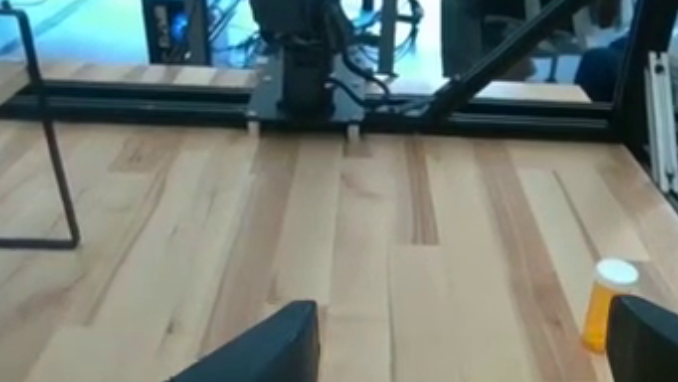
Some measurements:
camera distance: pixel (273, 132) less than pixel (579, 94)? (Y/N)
Y
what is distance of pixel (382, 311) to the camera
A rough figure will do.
Looks like 18 inches.
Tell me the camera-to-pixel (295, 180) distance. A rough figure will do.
It's 25 inches away.
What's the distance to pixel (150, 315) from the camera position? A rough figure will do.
18 inches.
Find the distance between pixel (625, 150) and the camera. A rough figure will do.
The camera is 28 inches from pixel (625, 150).
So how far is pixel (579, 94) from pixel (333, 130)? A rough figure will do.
Just about 14 inches.
